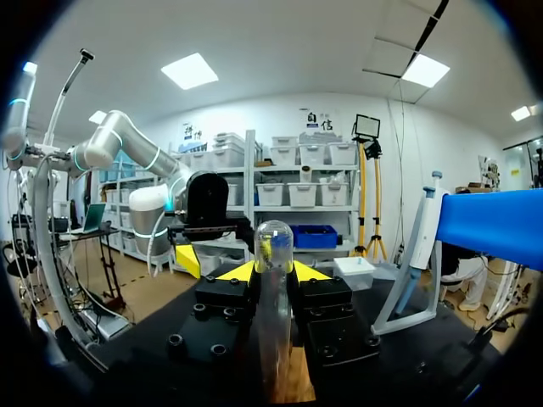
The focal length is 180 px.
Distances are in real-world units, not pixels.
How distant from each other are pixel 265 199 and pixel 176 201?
157.7cm

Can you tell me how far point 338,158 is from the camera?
5.740 ft

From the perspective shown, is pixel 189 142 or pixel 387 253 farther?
pixel 189 142

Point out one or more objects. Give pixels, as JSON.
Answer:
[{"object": "test tube", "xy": [273, 242]}]

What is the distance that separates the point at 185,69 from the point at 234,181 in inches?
66.67

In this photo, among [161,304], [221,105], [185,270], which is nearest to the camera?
[161,304]

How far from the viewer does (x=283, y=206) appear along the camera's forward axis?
184.3 cm

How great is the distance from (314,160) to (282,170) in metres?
0.354

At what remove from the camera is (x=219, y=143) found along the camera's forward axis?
1.968 m

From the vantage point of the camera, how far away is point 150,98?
6.877 ft

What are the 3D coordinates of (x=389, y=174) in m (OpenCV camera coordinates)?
(1.592, -0.332, 2.106)

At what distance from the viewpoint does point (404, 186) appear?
2.061 metres

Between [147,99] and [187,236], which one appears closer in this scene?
[187,236]

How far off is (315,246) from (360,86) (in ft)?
7.503

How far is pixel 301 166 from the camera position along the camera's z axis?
1.801 metres

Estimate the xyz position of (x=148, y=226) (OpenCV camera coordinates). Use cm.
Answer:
(-27.8, 6.3, 31.6)

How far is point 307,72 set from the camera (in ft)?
6.207

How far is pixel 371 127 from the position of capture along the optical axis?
1.478 m
